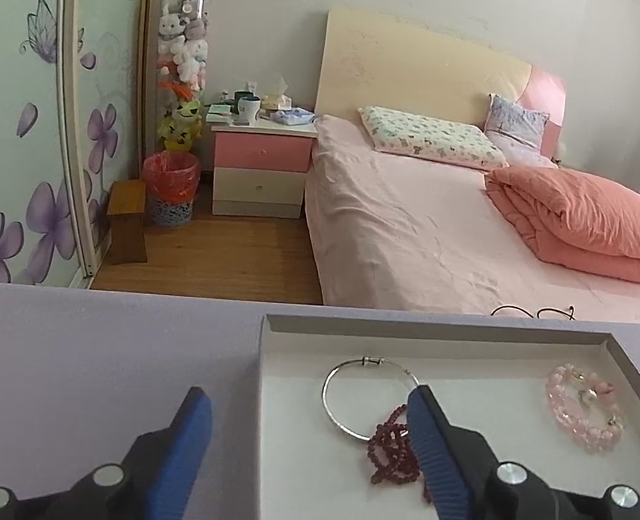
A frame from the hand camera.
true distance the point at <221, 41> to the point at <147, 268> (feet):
4
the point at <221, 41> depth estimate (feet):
6
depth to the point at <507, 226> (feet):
4
